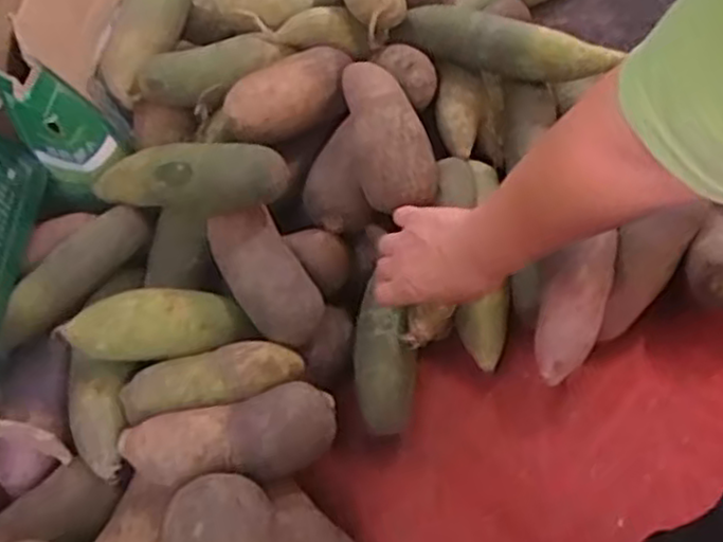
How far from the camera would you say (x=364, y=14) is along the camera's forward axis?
742mm

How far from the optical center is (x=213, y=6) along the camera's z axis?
793 mm

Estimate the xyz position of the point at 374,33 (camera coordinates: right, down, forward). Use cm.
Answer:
(1.3, -23.2, 74.0)

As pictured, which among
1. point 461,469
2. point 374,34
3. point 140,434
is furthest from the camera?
point 374,34

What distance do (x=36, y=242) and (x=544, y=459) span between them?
511 mm

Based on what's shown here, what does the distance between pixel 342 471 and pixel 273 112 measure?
332 mm

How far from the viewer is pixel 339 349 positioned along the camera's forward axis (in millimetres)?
704

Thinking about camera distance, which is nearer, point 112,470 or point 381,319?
point 112,470

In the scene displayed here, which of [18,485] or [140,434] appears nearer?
[140,434]

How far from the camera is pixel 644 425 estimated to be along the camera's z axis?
2.194 ft

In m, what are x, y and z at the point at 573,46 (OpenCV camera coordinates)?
(0.203, -0.216, 0.716)

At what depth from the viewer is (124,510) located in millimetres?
622

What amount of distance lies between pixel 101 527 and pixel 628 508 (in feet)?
1.411

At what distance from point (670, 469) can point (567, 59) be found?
15.18 inches

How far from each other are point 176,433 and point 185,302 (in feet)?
0.395

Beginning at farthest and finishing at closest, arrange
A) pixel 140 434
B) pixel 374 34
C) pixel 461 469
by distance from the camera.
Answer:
1. pixel 374 34
2. pixel 461 469
3. pixel 140 434

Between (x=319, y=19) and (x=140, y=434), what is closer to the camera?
(x=140, y=434)

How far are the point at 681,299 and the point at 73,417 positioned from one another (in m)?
0.552

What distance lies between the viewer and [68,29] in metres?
0.898

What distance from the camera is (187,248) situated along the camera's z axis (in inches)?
29.27

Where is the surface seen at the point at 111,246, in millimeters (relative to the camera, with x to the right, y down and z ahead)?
(-223, -23, 698)

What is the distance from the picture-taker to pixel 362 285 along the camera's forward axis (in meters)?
0.758

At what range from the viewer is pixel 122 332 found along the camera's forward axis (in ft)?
2.099
